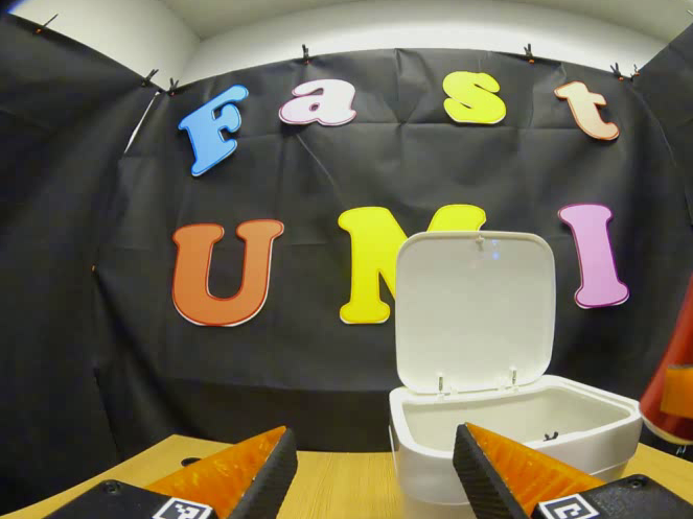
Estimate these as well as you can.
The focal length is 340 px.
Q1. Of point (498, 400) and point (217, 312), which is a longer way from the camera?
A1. Comparing point (498, 400) with point (217, 312), the object at greater depth is point (217, 312).

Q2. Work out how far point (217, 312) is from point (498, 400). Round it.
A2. The Euclidean distance from point (217, 312) to point (498, 400) measures 59cm.

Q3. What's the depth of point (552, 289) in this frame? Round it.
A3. The distance between the lens and point (552, 289) is 31cm.

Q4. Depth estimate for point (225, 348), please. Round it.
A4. Point (225, 348) is at a depth of 66cm.

